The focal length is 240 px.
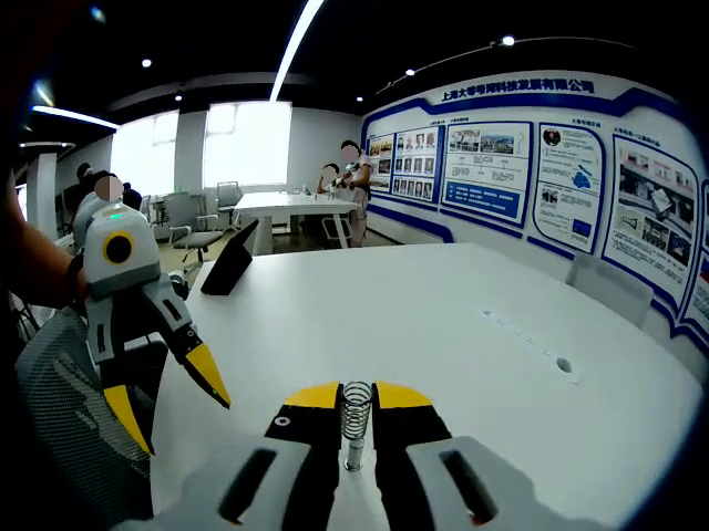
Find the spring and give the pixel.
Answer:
[357, 406]

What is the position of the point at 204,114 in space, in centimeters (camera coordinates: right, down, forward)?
(-294.3, -302.2, 292.4)

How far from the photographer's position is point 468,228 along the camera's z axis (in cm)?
243.8

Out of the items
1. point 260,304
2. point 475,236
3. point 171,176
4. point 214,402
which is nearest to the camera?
point 214,402

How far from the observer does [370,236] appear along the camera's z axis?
4.302 m

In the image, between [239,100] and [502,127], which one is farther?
[239,100]

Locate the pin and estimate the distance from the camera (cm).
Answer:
(351,451), 14.1 cm

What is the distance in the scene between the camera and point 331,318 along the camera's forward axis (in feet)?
1.308

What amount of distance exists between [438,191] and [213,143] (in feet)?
13.264

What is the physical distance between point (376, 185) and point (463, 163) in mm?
2088

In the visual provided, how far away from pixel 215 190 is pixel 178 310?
4622 mm

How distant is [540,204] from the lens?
1.561 meters

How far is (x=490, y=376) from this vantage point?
0.274m

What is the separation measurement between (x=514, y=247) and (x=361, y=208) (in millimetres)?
1678

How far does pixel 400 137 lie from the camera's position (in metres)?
3.283

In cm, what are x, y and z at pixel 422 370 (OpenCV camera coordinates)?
(8.7, 13.3, 29.2)

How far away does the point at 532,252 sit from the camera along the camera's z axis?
68.00 inches

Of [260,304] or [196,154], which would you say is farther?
[196,154]

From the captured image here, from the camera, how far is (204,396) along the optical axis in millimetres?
205
